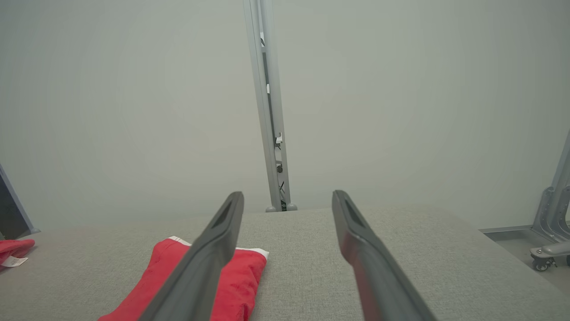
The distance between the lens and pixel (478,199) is 74.7cm.
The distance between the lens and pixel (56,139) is 71.0cm.
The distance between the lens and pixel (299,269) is 30.3cm.
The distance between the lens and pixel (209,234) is 7.9cm.
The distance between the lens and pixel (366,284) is 6.7cm.
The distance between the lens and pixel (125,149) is 72.4cm.
